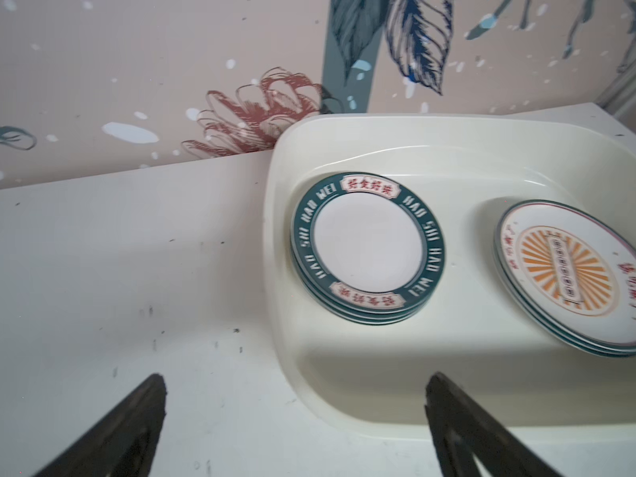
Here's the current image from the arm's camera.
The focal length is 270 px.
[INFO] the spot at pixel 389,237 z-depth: 0.342 m
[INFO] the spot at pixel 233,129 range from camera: 0.401 m
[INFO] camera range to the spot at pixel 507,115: 0.579 m
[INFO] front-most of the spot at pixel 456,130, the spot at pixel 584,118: the spot at pixel 456,130
